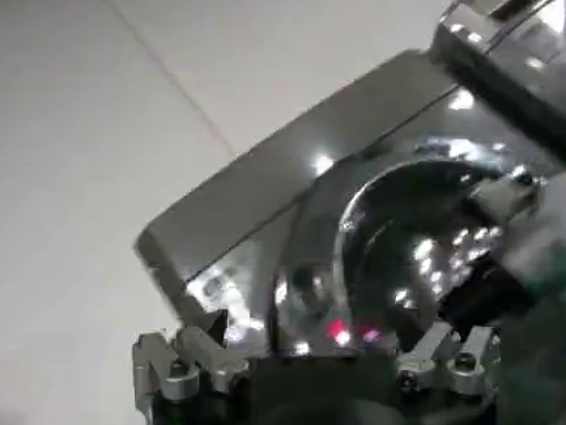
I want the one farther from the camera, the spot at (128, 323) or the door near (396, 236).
the spot at (128, 323)
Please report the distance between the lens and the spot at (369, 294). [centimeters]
67.9 centimeters
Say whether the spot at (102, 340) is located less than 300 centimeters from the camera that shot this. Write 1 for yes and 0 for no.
1
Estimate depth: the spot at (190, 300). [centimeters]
68.8 centimeters
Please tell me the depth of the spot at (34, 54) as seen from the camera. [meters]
2.246 meters
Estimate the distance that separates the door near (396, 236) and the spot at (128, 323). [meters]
1.191 meters
